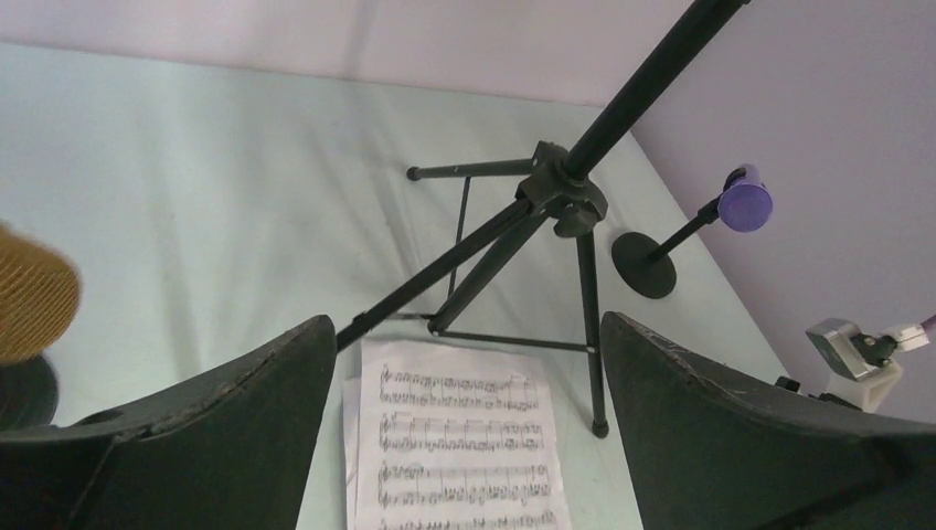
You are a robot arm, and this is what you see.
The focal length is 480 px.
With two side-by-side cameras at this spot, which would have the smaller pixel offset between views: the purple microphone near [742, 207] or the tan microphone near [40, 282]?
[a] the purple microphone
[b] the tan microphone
[a] the purple microphone
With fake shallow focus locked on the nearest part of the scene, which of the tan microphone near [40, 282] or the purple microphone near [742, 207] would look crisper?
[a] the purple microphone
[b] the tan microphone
[b] the tan microphone
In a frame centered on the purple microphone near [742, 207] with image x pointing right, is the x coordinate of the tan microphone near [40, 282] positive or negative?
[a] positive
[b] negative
[b] negative
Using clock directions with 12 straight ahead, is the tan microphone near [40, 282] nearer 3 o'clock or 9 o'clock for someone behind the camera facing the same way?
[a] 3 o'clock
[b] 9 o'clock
[b] 9 o'clock
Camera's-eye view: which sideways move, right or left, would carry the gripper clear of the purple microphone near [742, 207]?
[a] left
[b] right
[a] left
